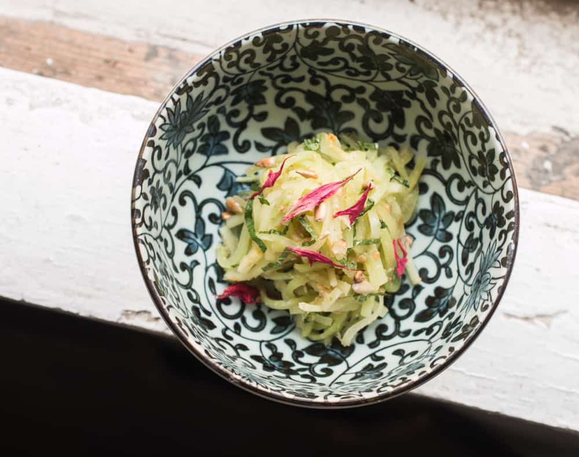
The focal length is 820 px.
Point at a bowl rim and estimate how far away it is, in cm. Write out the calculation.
Location: (339, 401)
Opposite edges: (287, 404), (377, 27)
Span in the image = √((377 − 287)² + (404 − 27)²) = 388 px
Real span ≈ 14.3 cm
Depth = focal length × real span / span in the image = 820 × 14.3 / 388 = 30.2 cm
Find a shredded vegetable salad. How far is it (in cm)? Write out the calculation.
Location: (323, 232)
Opposite edges: (252, 302), (405, 149)
Span in the image = √((405 − 252)² + (302 − 149)²) = 216 px
Real span ≈ 8.8 cm
Depth = focal length × real span / span in the image = 820 × 8.8 / 216 = 33.4 cm
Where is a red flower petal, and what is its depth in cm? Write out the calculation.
Location: (315, 198)
Opposite edges: (281, 219), (361, 169)
Span in the image = √((361 − 281)² + (219 − 169)²) = 94 px
Real span ≈ 3.7 cm
Depth = focal length × real span / span in the image = 820 × 3.7 / 94 = 32.3 cm
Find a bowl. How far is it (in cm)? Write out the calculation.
Location: (293, 109)
Opposite edges: (172, 92), (484, 324)
Span in the image = √((484 − 172)² + (324 − 92)²) = 389 px
Real span ≈ 16.3 cm
Depth = focal length × real span / span in the image = 820 × 16.3 / 389 = 34.4 cm
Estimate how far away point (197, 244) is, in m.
0.358
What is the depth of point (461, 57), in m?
0.394
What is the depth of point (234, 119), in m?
0.362
